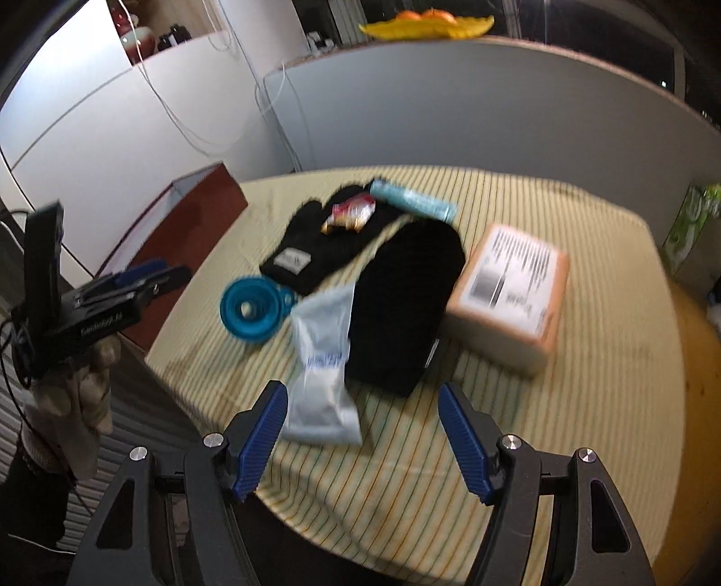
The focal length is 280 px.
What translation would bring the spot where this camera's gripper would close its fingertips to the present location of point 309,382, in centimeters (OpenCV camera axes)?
(-3.8, 1.4, 6.3)

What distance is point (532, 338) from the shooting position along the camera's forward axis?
0.15 m

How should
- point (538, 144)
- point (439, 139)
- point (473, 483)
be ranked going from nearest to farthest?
point (473, 483)
point (538, 144)
point (439, 139)

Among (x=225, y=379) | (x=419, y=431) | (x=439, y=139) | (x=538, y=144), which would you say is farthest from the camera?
(x=439, y=139)

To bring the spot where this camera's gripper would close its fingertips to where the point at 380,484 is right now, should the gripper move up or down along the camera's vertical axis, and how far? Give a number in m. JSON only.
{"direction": "down", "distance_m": 0.082}

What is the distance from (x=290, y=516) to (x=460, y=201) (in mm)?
371

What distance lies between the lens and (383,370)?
173 mm

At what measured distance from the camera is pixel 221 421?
0.717 ft

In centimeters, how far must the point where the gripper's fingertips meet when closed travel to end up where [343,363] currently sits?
6.4

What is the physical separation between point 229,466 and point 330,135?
75.6cm

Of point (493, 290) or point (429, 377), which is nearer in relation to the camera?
point (493, 290)

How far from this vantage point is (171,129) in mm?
372

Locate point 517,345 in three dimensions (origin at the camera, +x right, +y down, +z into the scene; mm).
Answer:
(101, 21, 159)

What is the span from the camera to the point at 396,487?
6.33 inches

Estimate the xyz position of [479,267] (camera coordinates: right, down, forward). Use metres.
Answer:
(0.086, -0.033, 0.189)

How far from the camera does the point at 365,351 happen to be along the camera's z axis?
0.602ft

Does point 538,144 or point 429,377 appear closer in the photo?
point 429,377

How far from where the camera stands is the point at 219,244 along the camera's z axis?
0.39m

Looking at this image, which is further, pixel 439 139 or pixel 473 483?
pixel 439 139

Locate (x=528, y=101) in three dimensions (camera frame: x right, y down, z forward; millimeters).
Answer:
(336, -423, 361)

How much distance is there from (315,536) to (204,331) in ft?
0.81

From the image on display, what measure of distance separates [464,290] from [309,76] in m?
0.66

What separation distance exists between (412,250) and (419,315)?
6.0 cm

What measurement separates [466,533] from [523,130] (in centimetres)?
66.6

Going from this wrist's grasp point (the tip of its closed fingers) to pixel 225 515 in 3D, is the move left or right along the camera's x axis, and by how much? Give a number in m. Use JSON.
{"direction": "left", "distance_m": 0.032}

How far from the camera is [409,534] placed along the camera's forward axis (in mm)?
140

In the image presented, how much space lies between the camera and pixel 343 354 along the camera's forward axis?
196 millimetres
